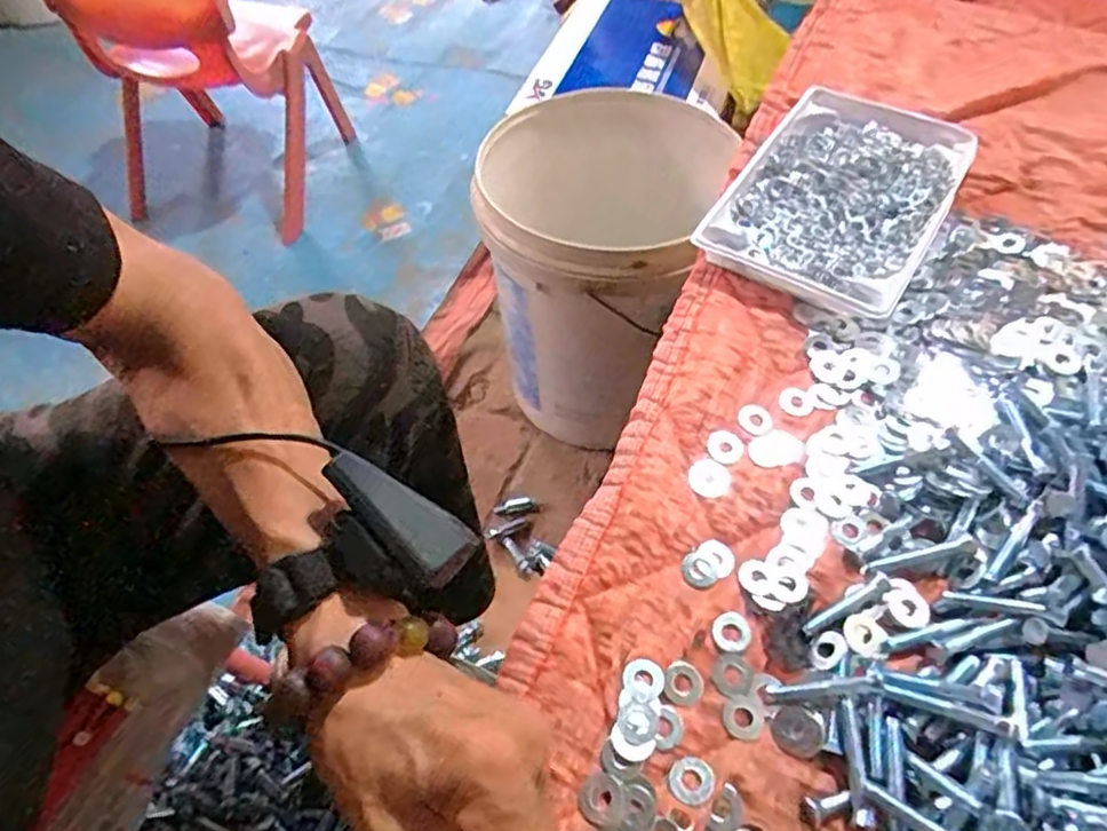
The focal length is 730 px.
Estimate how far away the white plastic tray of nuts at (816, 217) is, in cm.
58.2
